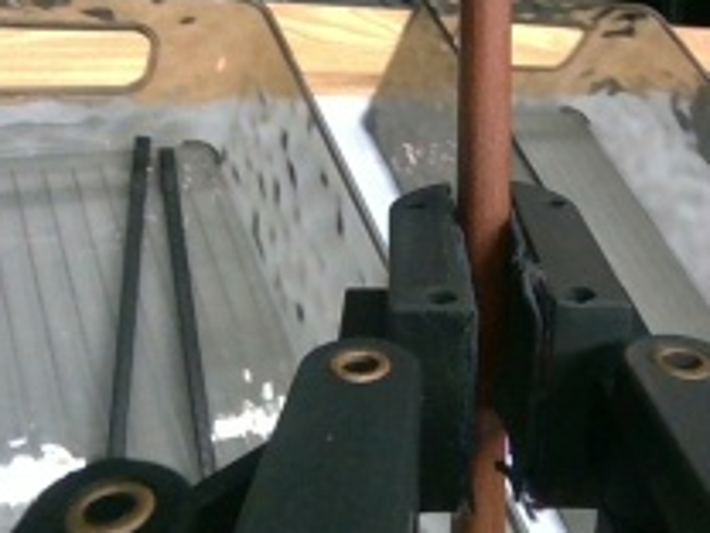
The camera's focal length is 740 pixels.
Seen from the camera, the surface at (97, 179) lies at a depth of 288 millimeters.
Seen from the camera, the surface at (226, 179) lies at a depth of 307 millimeters.
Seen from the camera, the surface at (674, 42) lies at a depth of 365 millimeters.
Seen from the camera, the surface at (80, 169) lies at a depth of 287 millimeters.
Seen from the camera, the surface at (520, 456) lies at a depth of 84 millimeters.
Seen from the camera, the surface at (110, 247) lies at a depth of 273 millimeters.
